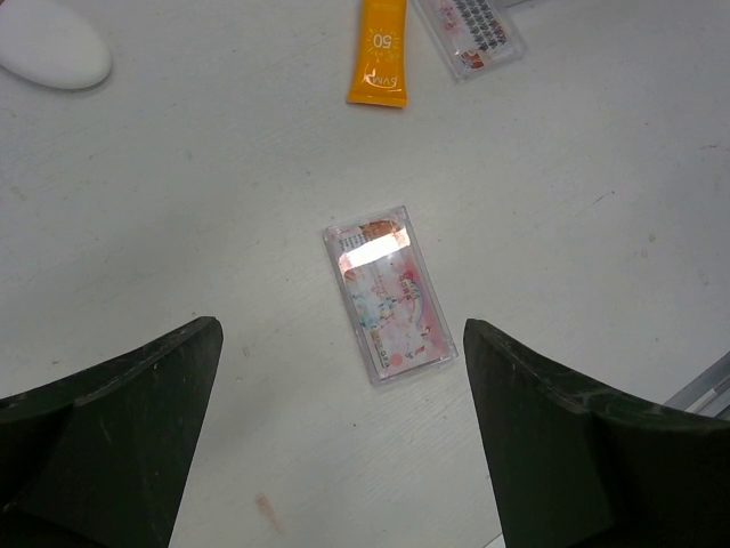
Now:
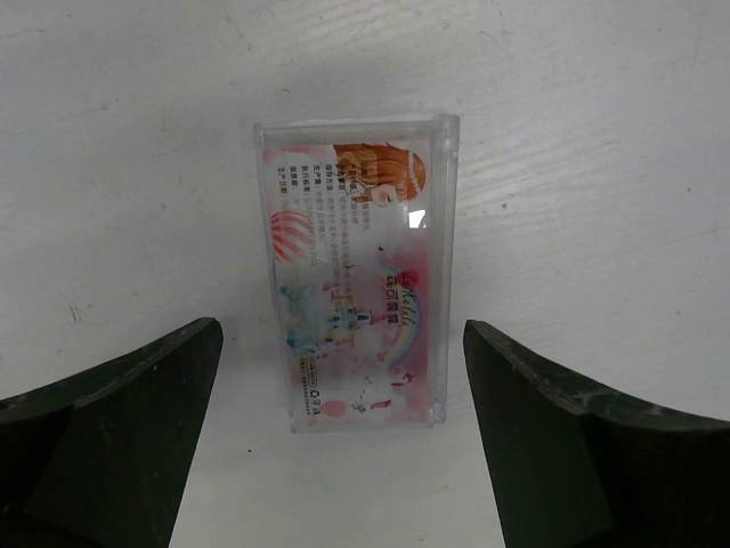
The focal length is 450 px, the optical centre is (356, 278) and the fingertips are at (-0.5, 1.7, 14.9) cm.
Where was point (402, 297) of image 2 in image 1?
[409, 285]
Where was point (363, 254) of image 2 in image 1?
[384, 268]
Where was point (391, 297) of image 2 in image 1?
[404, 286]
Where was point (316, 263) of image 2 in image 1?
[365, 278]
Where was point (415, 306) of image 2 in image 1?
[416, 287]
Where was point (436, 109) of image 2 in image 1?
[394, 205]
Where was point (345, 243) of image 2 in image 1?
[375, 266]
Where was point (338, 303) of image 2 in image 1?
[380, 296]
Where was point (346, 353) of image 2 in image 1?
[392, 323]
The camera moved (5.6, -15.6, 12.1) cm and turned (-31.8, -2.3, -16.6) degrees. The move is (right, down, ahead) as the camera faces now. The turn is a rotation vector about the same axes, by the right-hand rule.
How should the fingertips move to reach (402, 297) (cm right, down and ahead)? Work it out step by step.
Same point in image 1: (409, 285)
Lens distortion: small
With the camera's turn undone = (409, 285) rotated by (31.8, 2.3, 16.6) degrees = (473, 34)
Shift in y = 34 - 297 = -263 px
Pixels from centre = 34 - 278 = -244 px
Depth = (focal length * move down - pixels from centre * move ahead) / shift = (450 * (-15.6) - (-244) * 12.1) / (-263) = (-7020 - (-2952.4)) / (-263) = -4067.6 / (-263) = 15.5 cm
Right of the camera = (x - centre x) * depth / focal length = (402 - 356) * 15.5 / 450 = 1.6 cm
Down from the camera = (y - centre y) * depth / focal length = (297 - 278) * 15.5 / 450 = 0.7 cm
From the fingertips = (right, down, depth) - fingertips = (1.6, 0.7, 15.5) - (-0.5, 1.7, 14.9) = (2.1, -1.0, 0.6) cm
Between the fingers? maybe
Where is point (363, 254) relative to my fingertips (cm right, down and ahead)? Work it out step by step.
Same point in image 1: (384, 268)
Lens distortion: small
With the camera's turn undone = (384, 268) rotated by (31.8, 2.3, 16.6) degrees = (453, 3)
Shift in y = 3 - 254 = -251 px
Pixels from centre = 3 - 278 = -275 px
Depth = (focal length * move down - pixels from centre * move ahead) / shift = (450 * (-15.6) - (-275) * 12.1) / (-251) = (-7020 - (-3327.5)) / (-251) = -3692.5 / (-251) = 14.7 cm
Right of the camera = (x - centre x) * depth / focal length = (363 - 356) * 14.7 / 450 = 0.2 cm
Down from the camera = (y - centre y) * depth / focal length = (254 - 278) * 14.7 / 450 = -0.8 cm
From the fingertips = (right, down, depth) - fingertips = (0.2, -0.8, 14.7) - (-0.5, 1.7, 14.9) = (0.7, -2.5, -0.2) cm
Between the fingers? no
